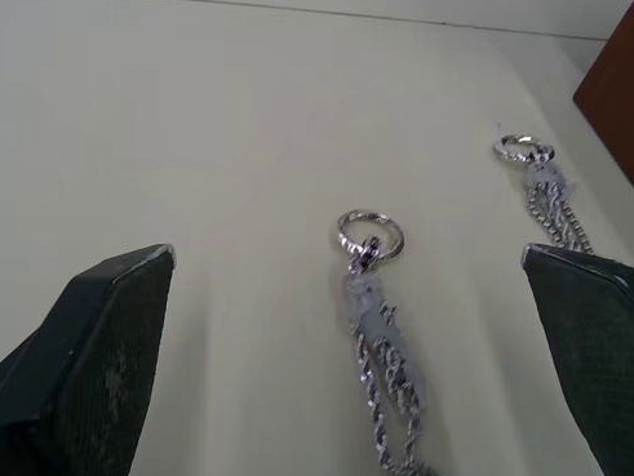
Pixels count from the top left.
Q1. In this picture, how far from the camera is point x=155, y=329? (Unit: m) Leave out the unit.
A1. 0.092

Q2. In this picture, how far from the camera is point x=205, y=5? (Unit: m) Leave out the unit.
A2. 0.221

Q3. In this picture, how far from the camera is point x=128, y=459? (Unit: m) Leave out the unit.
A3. 0.076

